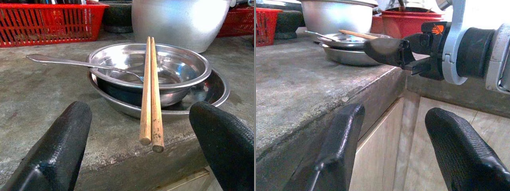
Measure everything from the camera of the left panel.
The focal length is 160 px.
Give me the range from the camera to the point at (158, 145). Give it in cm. ~8.0 centimeters.
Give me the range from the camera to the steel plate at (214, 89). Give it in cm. ~18.1 centimeters.
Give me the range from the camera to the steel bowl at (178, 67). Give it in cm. ~22.5 centimeters.
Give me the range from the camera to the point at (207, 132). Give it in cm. ~8.1 centimeters.
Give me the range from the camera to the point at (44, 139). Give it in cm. ~6.2 centimeters.
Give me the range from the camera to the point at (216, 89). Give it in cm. ~17.9 centimeters.
